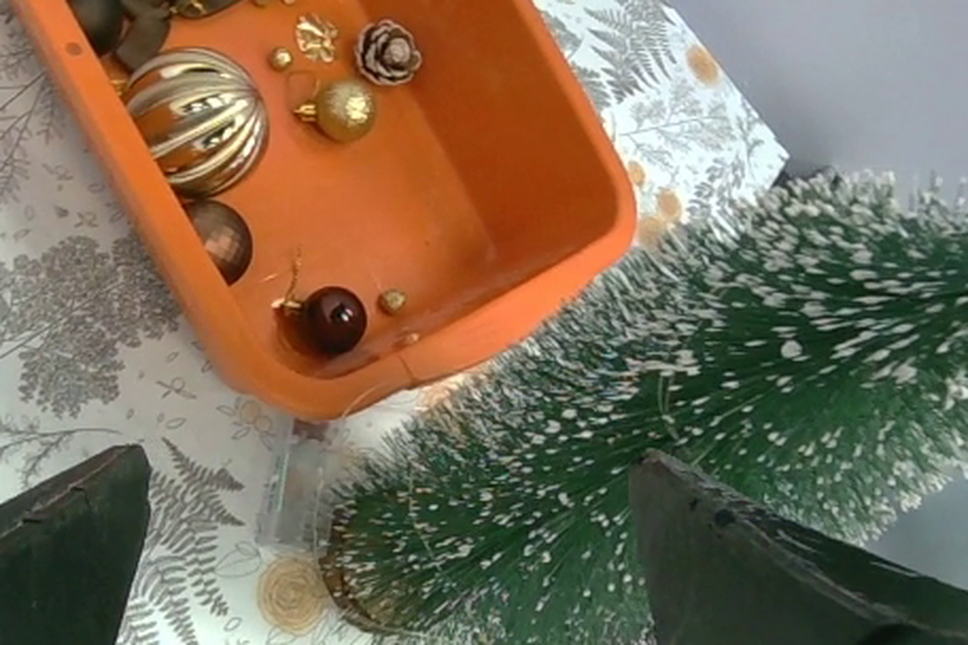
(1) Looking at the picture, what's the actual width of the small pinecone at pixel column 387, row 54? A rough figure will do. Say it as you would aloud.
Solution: Forty-one millimetres
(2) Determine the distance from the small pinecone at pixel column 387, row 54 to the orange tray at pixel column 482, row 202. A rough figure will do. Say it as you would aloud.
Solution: One hundred thirteen millimetres
